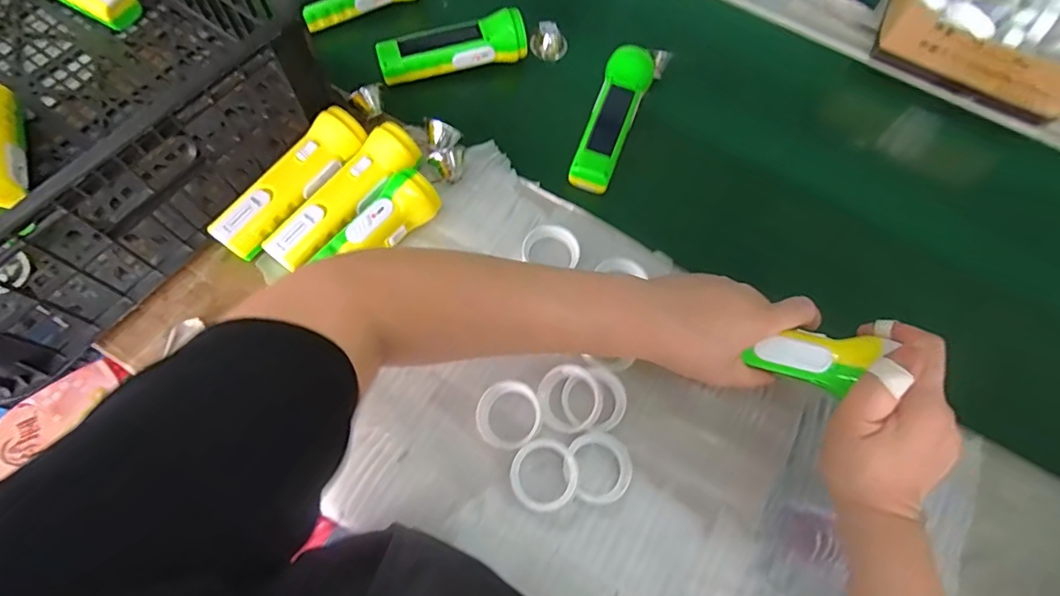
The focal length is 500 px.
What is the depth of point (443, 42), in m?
0.53
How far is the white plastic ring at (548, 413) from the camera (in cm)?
42.2
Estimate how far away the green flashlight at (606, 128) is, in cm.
52.7
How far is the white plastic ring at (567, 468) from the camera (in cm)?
39.7
